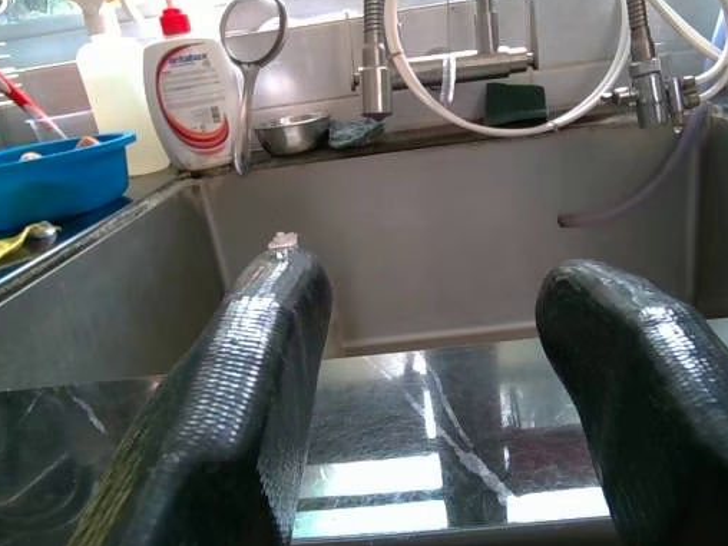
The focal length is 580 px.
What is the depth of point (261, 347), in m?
0.067
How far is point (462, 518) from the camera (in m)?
0.127
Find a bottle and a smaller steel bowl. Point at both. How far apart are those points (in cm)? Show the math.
Bottle: pixel (108, 60), depth ≈ 58.9 cm
Smaller steel bowl: pixel (293, 135), depth ≈ 59.4 cm
Offset across the image ≈ 20.4 cm
Depth offset = 59.4 - 58.9 = 0.5 cm
Distance = √(offset across the image² + depth offset²) = √(20.4² + 0.5²) = 20.4 cm
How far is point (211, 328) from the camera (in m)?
0.071
